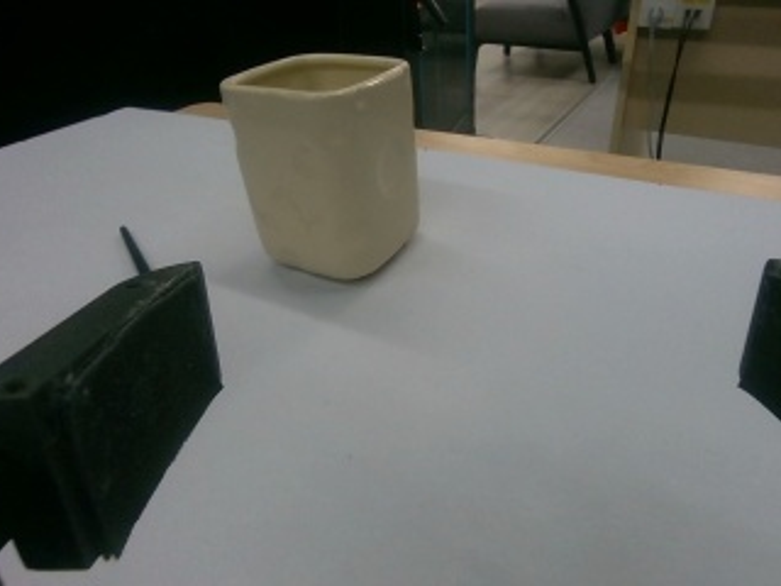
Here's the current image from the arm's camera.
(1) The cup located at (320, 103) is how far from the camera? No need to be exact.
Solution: 25 centimeters
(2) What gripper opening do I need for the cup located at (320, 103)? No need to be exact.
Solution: 10 centimeters
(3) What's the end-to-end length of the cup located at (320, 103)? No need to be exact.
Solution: 14 centimeters
